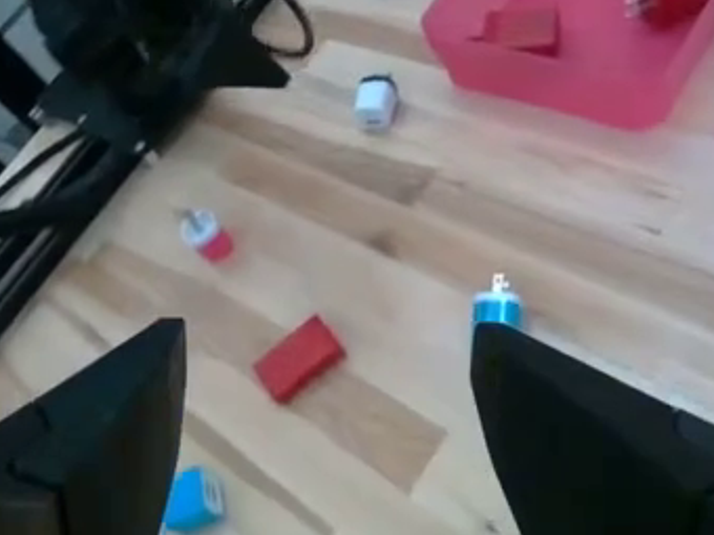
Need depth of the spot at column 349, row 286 from the camera.
a. 1.07 m
b. 1.53 m
c. 0.52 m
d. 0.75 m
c
Compute the depth of the spot at column 542, row 271 in camera coordinates.
a. 0.86 m
b. 0.48 m
c. 1.55 m
b
depth from camera for the spot at column 555, row 133
a. 0.53 m
b. 0.34 m
c. 0.14 m
d. 0.21 m
a
Which one is closer to the lens, the spot at column 555, row 269 or the spot at column 339, row 133, in this image?
a. the spot at column 339, row 133
b. the spot at column 555, row 269
b
